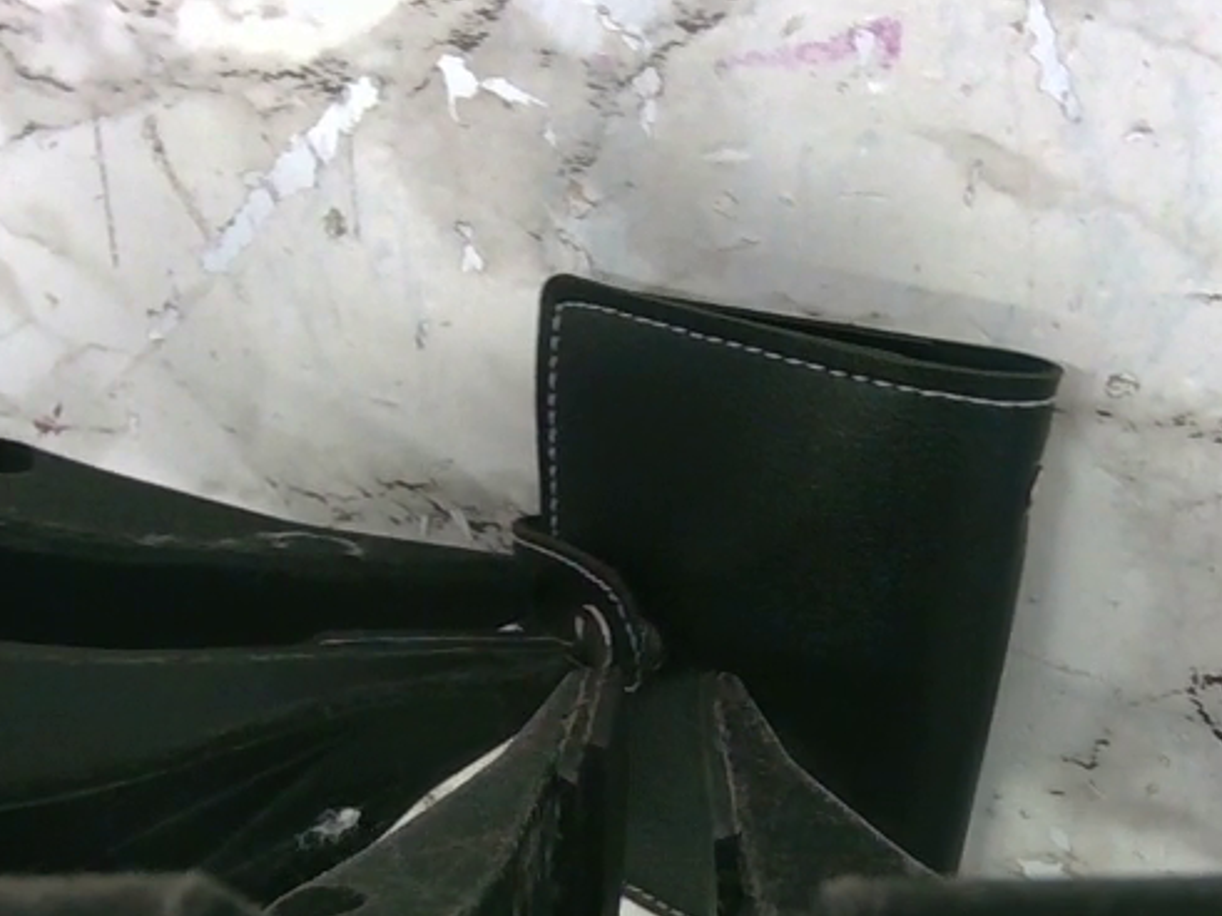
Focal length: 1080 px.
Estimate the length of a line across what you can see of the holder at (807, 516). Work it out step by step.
Real size ≈ 7.0 cm
Edge pixels: (557, 531), (1012, 618)
Size in pixels = sqrt((1012 - 557)^2 + (618 - 531)^2) = 463 px
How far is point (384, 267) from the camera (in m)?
0.191
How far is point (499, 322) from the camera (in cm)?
18.3
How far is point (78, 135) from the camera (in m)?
0.218
